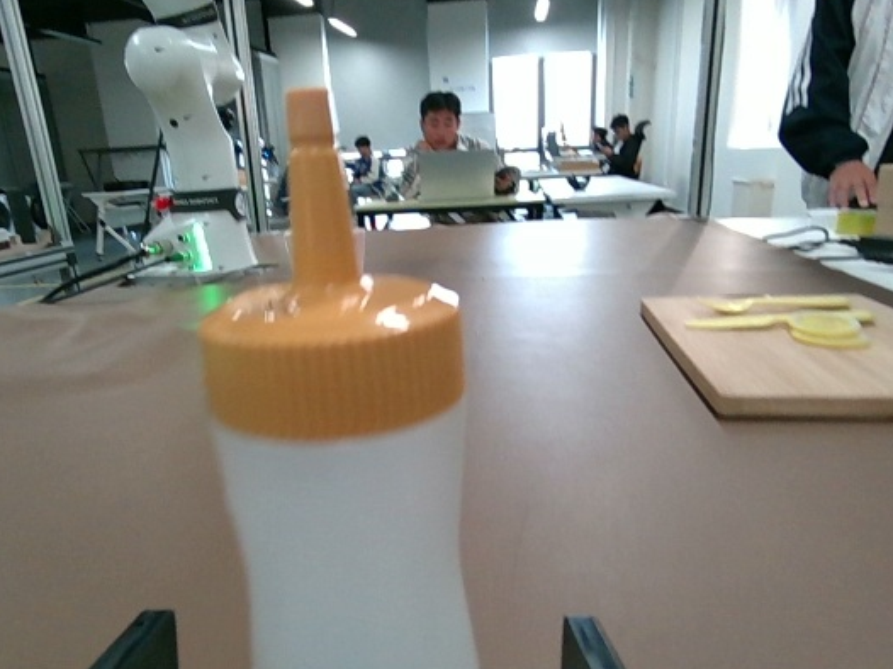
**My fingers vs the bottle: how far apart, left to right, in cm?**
Left 0.4 cm

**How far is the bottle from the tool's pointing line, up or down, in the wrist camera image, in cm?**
Up 6.9 cm

